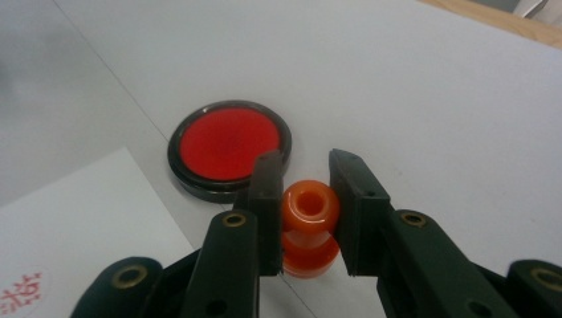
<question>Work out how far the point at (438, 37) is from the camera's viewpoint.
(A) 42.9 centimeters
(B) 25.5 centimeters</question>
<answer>B</answer>
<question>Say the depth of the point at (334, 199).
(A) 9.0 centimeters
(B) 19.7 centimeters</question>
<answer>A</answer>
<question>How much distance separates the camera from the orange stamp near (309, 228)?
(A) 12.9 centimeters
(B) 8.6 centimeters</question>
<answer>B</answer>
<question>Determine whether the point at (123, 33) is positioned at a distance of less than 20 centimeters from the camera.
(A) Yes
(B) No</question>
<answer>B</answer>
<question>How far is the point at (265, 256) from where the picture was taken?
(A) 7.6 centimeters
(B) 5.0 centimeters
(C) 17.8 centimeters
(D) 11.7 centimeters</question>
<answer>A</answer>
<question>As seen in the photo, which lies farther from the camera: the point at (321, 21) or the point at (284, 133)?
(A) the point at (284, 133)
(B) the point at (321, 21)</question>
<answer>B</answer>
